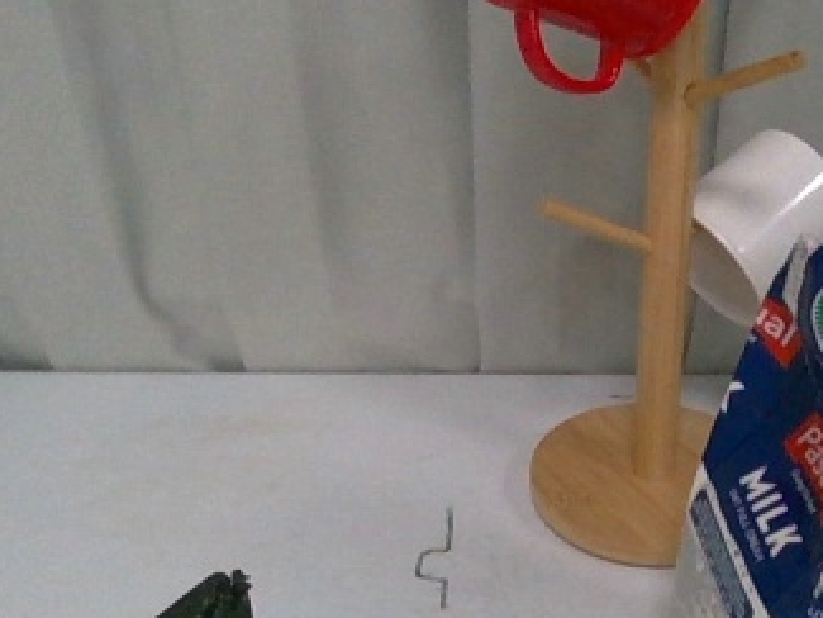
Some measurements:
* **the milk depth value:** 30 cm
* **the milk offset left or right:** 6 cm right
